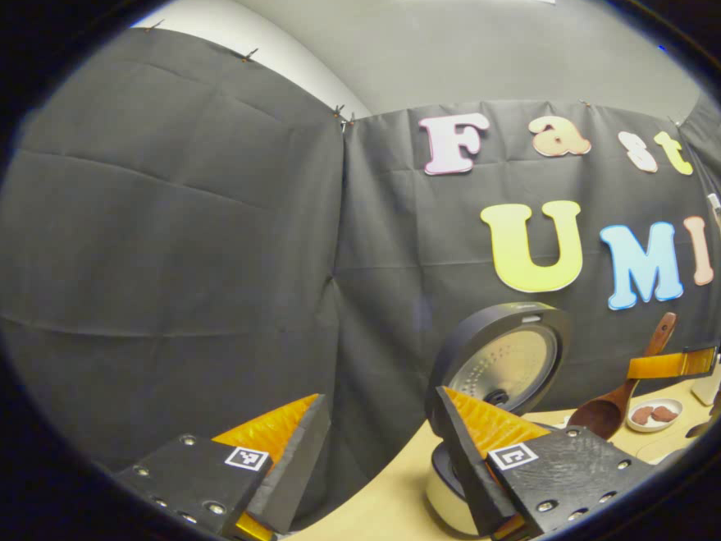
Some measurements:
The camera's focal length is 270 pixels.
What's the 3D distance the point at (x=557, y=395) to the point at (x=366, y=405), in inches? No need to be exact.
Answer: 28 inches
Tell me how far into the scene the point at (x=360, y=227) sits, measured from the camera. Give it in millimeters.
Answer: 1043 millimeters
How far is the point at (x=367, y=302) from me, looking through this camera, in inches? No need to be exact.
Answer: 38 inches
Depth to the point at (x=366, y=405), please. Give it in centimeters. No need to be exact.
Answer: 91 centimeters
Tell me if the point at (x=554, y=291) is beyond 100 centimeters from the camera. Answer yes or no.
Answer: no
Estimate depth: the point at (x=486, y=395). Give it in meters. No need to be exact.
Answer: 0.36 meters
